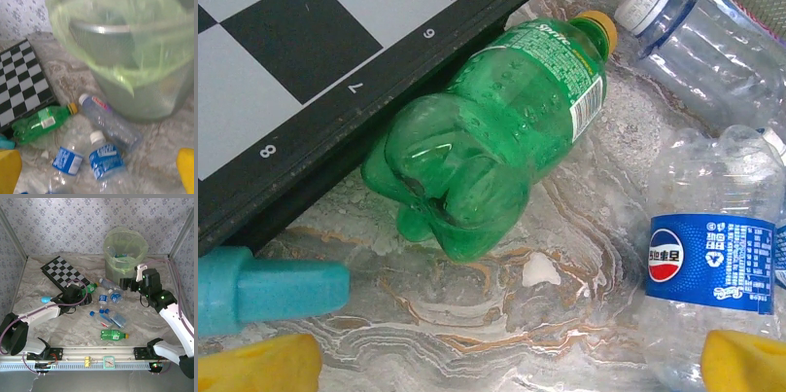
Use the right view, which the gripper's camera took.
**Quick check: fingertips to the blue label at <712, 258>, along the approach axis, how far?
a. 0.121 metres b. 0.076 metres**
b

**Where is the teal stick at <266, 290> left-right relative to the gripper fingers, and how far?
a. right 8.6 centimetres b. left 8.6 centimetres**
b

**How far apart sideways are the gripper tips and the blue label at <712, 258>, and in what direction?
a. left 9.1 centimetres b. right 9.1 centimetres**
b

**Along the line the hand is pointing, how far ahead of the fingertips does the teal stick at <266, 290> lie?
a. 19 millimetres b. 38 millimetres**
b

